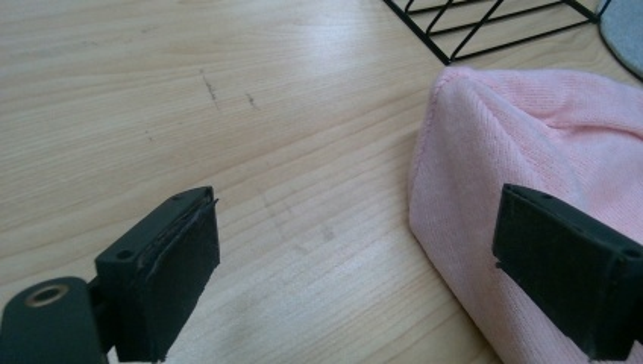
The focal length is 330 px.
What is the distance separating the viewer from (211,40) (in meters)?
0.237

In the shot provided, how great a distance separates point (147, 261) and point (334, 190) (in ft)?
0.414

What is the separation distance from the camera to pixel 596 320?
0.066m

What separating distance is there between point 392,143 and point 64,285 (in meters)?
0.177

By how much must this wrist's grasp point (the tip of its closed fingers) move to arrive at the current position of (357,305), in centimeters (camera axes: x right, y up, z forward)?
(0.7, -5.0, 3.9)

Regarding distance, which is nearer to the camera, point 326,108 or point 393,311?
point 393,311

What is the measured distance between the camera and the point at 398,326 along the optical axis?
149 millimetres

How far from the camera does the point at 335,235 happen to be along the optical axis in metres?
0.169

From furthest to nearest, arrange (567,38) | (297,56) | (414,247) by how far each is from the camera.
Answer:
(567,38) > (297,56) > (414,247)

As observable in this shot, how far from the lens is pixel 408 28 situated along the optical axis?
27.3cm

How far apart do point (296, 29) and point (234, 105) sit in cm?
9.2

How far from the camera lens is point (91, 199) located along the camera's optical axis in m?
0.164

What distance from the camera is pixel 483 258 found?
12.9cm

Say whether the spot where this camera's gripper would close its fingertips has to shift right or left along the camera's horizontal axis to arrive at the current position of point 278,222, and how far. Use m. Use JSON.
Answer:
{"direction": "left", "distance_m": 0.032}

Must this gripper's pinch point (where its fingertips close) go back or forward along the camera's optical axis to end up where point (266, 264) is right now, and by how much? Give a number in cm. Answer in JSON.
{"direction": "forward", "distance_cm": 4.4}

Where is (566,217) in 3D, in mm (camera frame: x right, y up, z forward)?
(56, -8, 75)

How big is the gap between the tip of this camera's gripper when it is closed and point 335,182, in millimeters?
73

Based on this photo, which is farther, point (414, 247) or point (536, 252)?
point (414, 247)

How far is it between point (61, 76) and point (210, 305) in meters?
0.175

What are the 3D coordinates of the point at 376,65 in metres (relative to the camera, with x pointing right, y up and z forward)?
(0.040, 0.086, 0.243)

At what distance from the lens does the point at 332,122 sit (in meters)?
0.209

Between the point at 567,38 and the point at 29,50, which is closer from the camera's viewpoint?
the point at 29,50

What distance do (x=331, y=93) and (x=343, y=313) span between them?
0.461 ft

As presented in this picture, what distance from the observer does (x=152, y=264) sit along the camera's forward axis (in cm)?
6.5

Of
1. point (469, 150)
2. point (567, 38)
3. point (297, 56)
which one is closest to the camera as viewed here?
point (469, 150)

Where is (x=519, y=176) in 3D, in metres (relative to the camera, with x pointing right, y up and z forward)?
(0.068, 0.002, 0.113)

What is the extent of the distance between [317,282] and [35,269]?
12.6 centimetres
